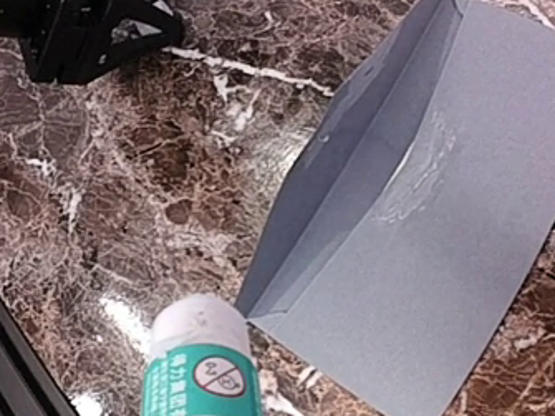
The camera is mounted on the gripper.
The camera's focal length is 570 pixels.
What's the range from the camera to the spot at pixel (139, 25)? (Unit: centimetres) About 34.1 centimetres from the camera.
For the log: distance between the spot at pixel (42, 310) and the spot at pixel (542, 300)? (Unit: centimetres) Looks like 28.7 centimetres.
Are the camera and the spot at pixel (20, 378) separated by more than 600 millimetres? No.
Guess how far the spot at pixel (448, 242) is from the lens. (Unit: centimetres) Its depth is about 26.9 centimetres.
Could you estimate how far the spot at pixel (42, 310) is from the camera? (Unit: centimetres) The spot at pixel (42, 310) sits about 33.4 centimetres away.
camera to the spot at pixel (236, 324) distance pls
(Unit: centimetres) 11.5 centimetres, roughly.
